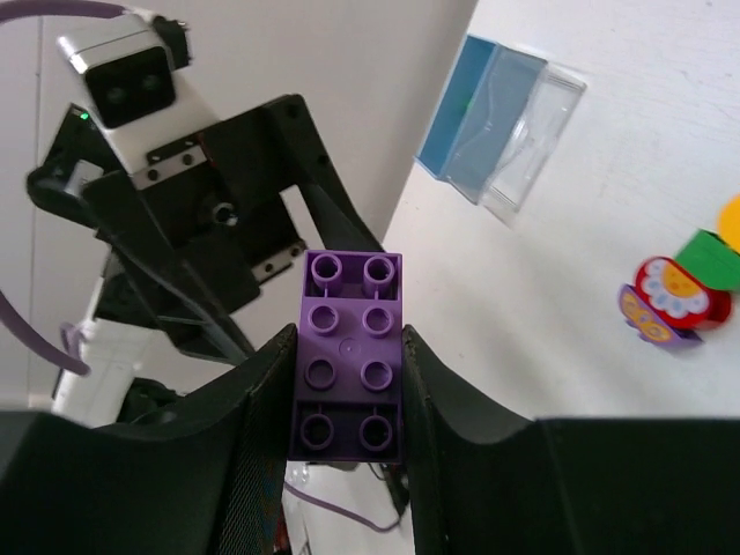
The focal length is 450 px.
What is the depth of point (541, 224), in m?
0.51
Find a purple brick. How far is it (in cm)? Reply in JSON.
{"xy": [348, 363], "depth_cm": 13.3}
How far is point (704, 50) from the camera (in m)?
0.37
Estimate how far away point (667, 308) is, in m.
0.34
